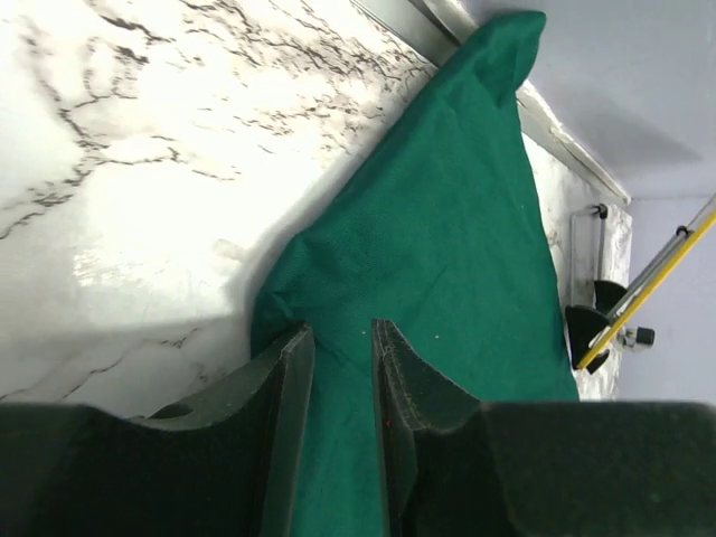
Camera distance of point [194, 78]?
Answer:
0.116 meters
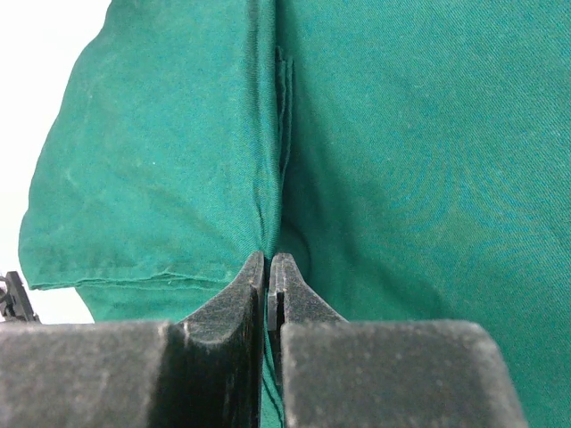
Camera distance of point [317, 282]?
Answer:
0.188 meters
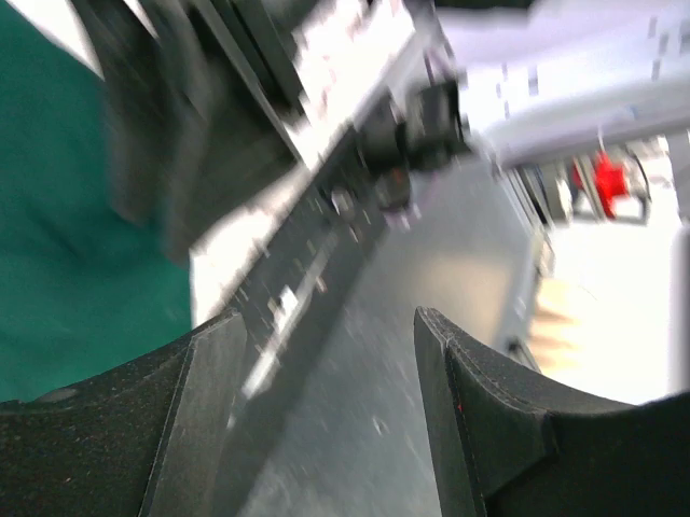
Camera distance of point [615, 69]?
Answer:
0.323 meters
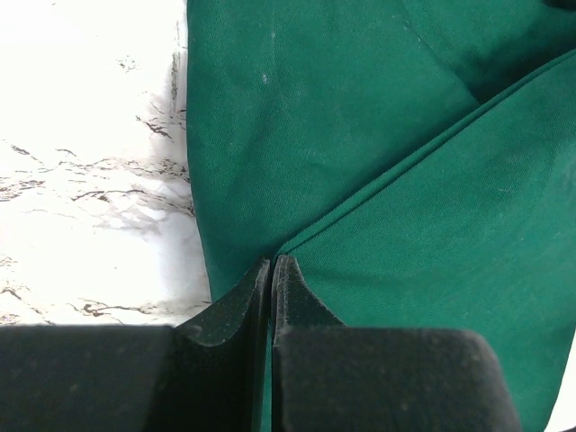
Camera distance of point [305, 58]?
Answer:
0.172 meters
